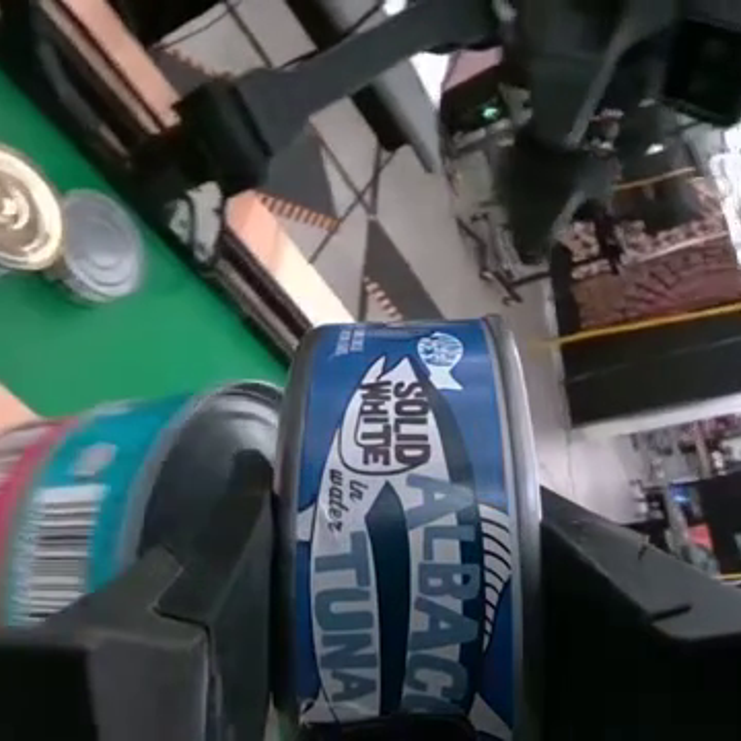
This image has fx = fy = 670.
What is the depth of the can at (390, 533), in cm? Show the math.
Physical span ≈ 3.1 cm
Opposite edges: (296, 538), (536, 526)
Span in the image = √((536 - 296)² + (538 - 526)²) = 240 px
Distance from the camera = focal length × physical span / span in the image = 670 × 3.1 / 240 = 8.7 cm
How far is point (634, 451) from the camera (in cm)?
524.9
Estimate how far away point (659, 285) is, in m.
5.07
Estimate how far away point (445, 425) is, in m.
0.09
